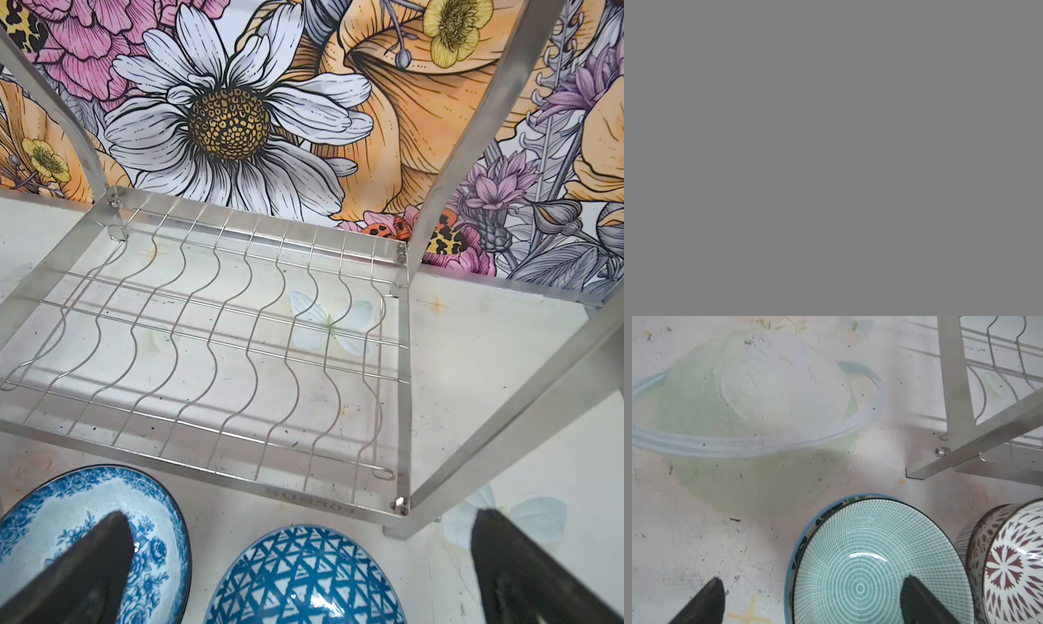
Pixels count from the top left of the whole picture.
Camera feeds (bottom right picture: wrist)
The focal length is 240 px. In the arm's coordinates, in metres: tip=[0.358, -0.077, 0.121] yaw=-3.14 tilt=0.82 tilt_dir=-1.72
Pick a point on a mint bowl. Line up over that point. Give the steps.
Mint bowl: pixel (859, 576)
Spot straight below the gripper: (799, 580)
Error right in the image ≈ 0.056 m
Error up in the image ≈ -0.004 m
Image right, in the arm's axes = (cos(yaw), sin(yaw)) = (cos(-3.14), sin(-3.14)) = (-1.000, -0.002)
Image up, in the arm's axes = (-sin(yaw), cos(yaw)) = (0.002, -1.000)
Move = error right × image right + error up × image up = 0.056 × (-1.000, -0.002) + (-0.004) × (0.002, -1.000) = (-0.056, 0.004) m
Target = tip + move = (0.358, -0.077) + (-0.056, 0.004) = (0.302, -0.073) m
Length of the move = √((-0.056)² + 0.004²) = 0.056 m
Already lined up (within 0.02 m)? 0.056 ≥ 0.02, so no
